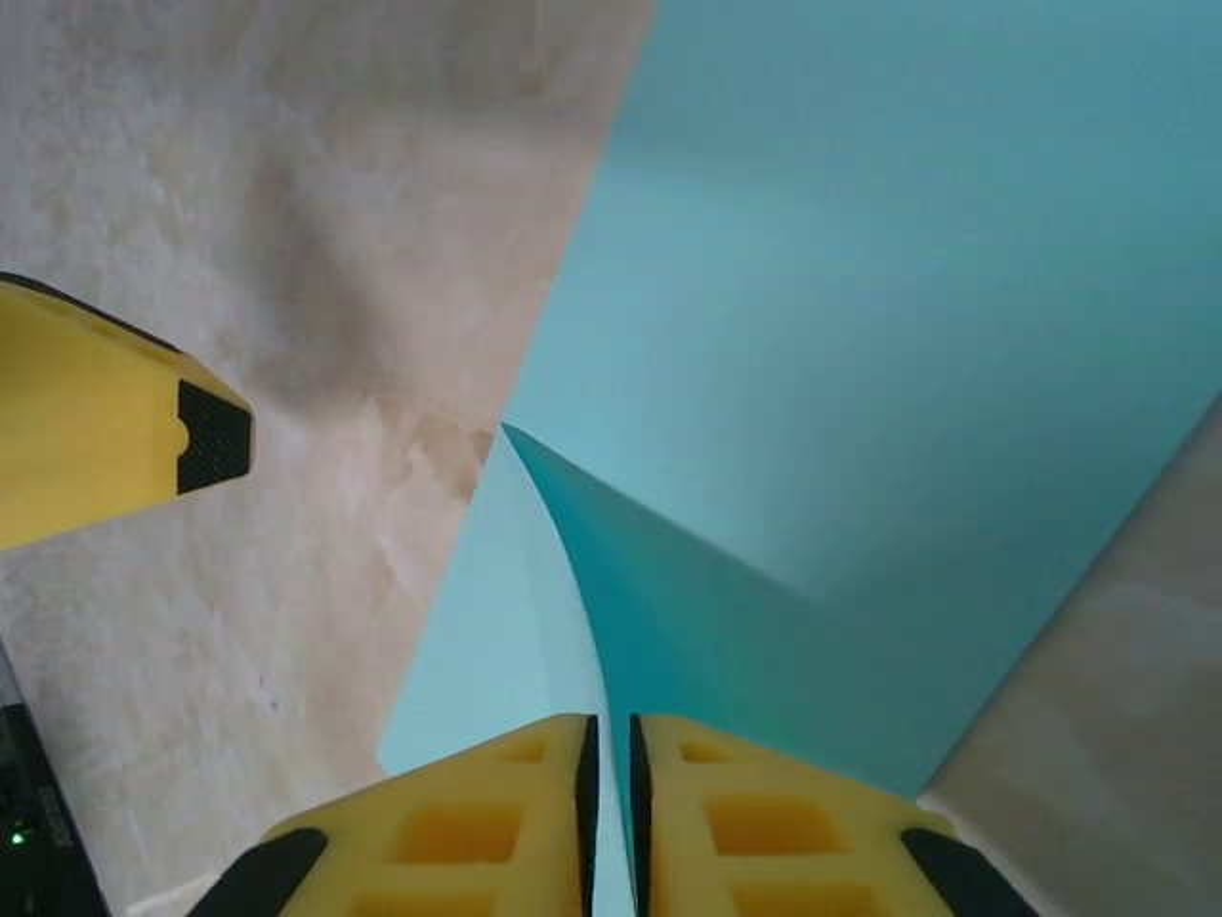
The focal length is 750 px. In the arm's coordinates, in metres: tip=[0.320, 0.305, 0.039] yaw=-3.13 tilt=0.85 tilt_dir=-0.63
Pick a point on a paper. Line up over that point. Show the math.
Paper: at (875, 344)
Where the gripper would land: (734, 703)
Error right in the image ~ 0.023 m
Error up in the image ~ 0.051 m
Image right, in the arm's axes = (cos(yaw), sin(yaw)) = (cos(-3.13), sin(-3.13)) = (-1.000, -0.012)
Image up, in the arm's axes = (-sin(yaw), cos(yaw)) = (0.012, -1.000)
Move = error right * image right + error up * image up = 0.023 * (-1.000, -0.012) + 0.051 * (0.012, -1.000) = (-0.022, -0.051) m
Target = tip + move = (0.320, 0.305) + (-0.022, -0.051) = (0.298, 0.254) m
Distance to move = sqrt((-0.022)**2 + (-0.051)**2) = 0.056 m
Lined up before the move (within 0.02 m)? 0.056 >= 0.02, so no
